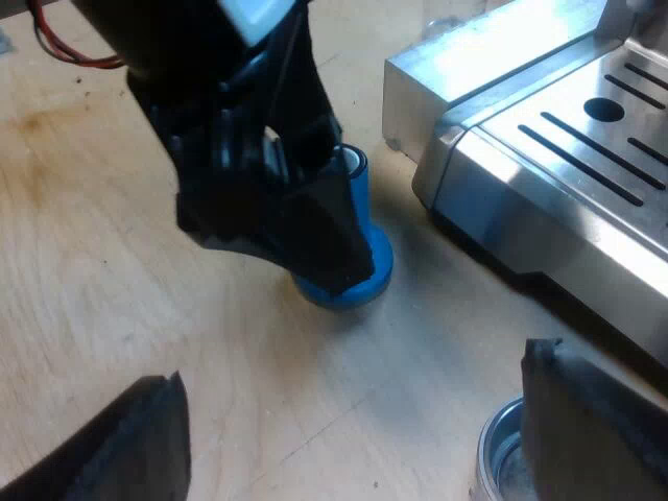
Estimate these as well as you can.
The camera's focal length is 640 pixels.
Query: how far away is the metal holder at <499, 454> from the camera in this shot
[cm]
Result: It's 23 cm away.
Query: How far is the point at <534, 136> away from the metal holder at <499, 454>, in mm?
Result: Looks like 144 mm.
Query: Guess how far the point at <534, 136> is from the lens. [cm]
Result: Somewhere near 29 cm.
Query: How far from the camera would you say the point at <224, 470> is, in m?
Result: 0.25 m or so.
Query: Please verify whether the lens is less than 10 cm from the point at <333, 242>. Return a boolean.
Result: false
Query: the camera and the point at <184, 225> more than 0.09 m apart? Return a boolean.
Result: true
